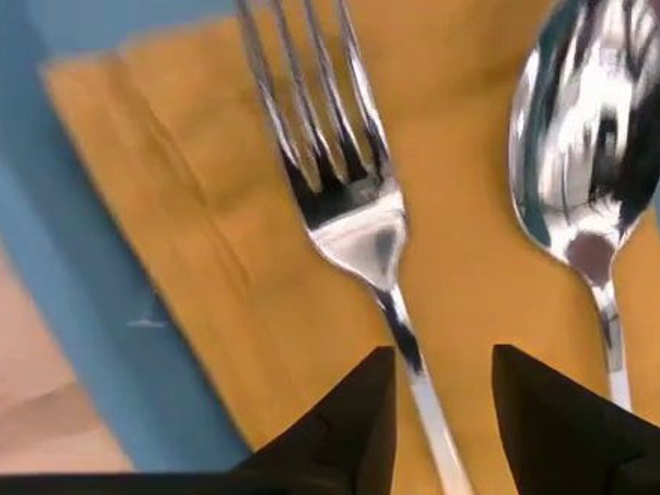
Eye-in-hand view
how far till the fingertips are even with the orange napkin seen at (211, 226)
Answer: 2.0 cm
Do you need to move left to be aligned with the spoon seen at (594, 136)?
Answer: no
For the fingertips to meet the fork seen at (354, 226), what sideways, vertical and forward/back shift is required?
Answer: left 2.0 cm; up 2.6 cm; forward 2.0 cm
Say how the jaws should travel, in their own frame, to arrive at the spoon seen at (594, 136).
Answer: right 3.8 cm; up 4.7 cm; forward 2.5 cm
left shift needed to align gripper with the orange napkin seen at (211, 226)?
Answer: yes
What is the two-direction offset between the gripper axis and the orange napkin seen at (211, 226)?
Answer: left 5.6 cm; up 2.6 cm
